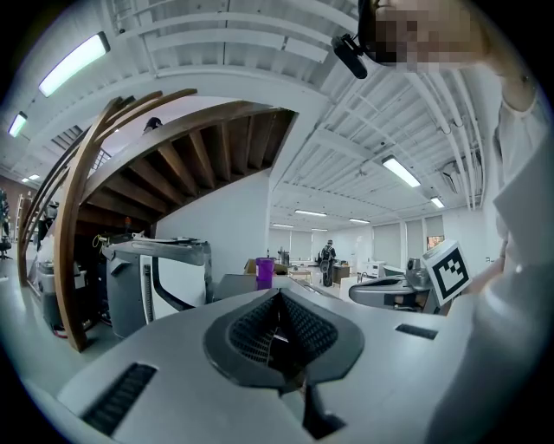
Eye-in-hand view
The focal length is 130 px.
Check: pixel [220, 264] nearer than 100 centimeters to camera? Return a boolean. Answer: false
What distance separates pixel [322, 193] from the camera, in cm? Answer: Seen from the camera, pixel [322, 193] lies at a depth of 332 centimeters.
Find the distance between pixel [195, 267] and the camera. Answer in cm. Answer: Seen from the camera, pixel [195, 267] lies at a depth of 74 centimeters.
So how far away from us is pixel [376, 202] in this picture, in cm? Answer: Pixel [376, 202] is at a depth of 350 centimeters.
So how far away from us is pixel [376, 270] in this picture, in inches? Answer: The depth of pixel [376, 270] is 186 inches.
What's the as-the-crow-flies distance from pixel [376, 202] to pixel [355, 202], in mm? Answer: The distance from pixel [376, 202] to pixel [355, 202] is 755 millimeters.
